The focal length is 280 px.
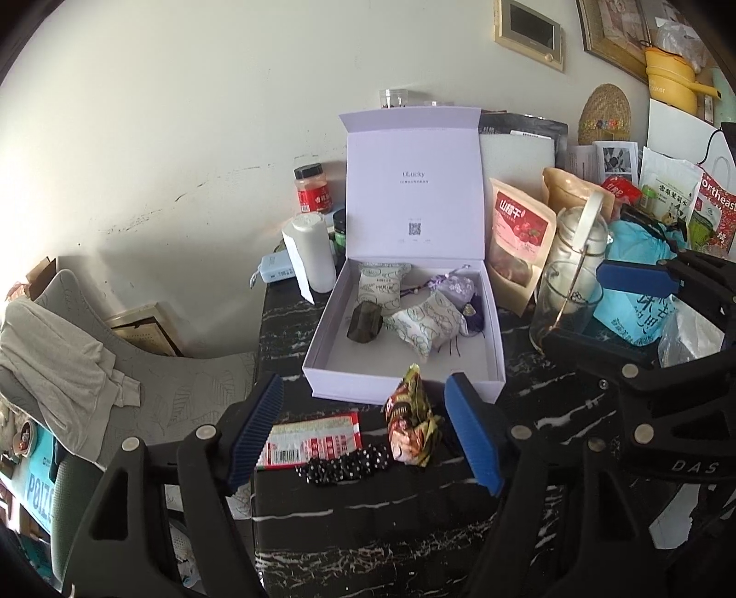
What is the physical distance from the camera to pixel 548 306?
0.352m

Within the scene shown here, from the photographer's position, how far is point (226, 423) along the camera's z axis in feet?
0.257

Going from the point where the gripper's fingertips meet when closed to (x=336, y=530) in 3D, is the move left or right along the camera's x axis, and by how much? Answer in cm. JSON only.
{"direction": "left", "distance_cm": 3.1}

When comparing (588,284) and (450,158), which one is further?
(450,158)

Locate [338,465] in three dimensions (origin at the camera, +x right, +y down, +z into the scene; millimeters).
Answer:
(-29, 185, 275)

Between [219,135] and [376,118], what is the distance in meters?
0.344

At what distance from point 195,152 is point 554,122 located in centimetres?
72.6

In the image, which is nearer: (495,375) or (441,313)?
(495,375)

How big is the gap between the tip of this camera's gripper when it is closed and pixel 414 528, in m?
0.240

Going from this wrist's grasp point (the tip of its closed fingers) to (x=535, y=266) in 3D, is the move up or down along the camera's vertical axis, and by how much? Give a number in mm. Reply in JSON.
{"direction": "up", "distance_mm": 83}

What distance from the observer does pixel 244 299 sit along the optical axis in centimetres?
76.3

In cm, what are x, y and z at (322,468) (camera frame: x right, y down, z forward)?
(-4.6, 18.5, 26.7)

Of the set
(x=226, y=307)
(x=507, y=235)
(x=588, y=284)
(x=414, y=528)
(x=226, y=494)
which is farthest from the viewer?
(x=226, y=307)

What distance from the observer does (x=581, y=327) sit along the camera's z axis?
33.1 cm

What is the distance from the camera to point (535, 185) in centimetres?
38.3

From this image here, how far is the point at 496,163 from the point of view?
1.272 ft

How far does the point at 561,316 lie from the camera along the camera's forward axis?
340 mm

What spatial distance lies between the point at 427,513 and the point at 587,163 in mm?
750

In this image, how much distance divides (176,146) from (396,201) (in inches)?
19.48

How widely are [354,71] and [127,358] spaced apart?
0.999 metres

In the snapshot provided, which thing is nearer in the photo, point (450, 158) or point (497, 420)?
point (497, 420)

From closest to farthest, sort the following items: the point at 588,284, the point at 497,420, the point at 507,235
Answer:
the point at 497,420 → the point at 588,284 → the point at 507,235

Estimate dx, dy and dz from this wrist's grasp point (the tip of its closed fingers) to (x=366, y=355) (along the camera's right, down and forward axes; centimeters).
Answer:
(0.3, 4.7, 27.3)

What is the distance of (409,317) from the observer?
39.9cm

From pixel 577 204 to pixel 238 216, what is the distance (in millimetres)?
696

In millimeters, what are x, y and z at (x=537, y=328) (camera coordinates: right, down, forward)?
(263, 46, 374)

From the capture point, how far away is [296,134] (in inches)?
20.25
